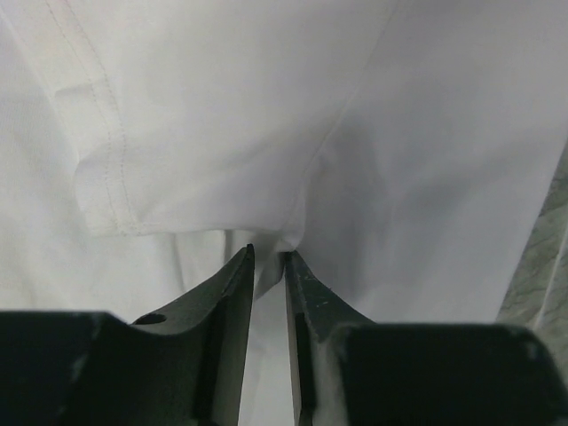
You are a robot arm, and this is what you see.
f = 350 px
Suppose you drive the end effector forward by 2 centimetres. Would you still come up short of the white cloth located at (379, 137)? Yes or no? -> yes
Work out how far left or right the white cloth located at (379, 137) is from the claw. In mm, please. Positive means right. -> +44
